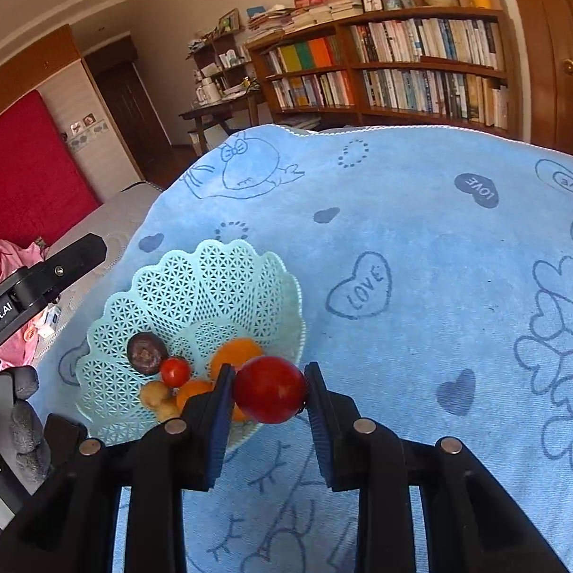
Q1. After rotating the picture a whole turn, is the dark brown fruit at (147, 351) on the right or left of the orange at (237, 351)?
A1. Left.

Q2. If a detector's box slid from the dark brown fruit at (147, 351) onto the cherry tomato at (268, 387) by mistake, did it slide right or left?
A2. Right.

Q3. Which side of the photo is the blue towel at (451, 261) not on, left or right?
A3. Left.

